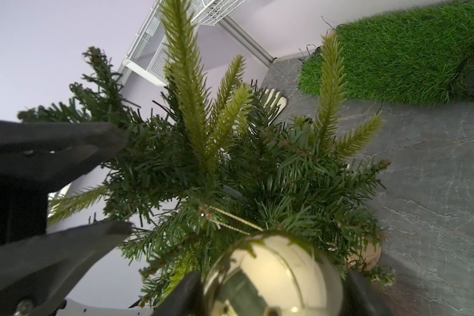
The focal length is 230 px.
Q: I'm teleoperating. How do I nudge the gripper in its own frame to get to the shiny pale gold bauble at [274, 287]? Use centimeters.
A: 0.1 centimetres to the right; 2.0 centimetres up; 1.4 centimetres back
